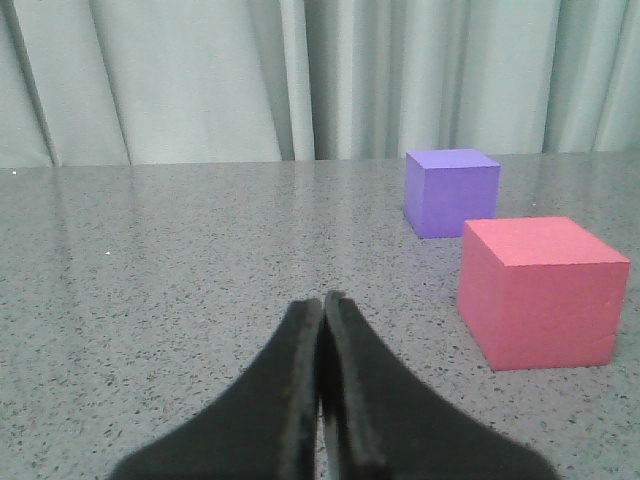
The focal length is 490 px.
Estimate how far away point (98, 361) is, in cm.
26.1
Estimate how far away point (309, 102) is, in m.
0.631
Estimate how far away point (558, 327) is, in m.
0.240
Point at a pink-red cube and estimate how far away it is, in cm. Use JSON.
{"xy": [541, 292], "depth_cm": 23.2}
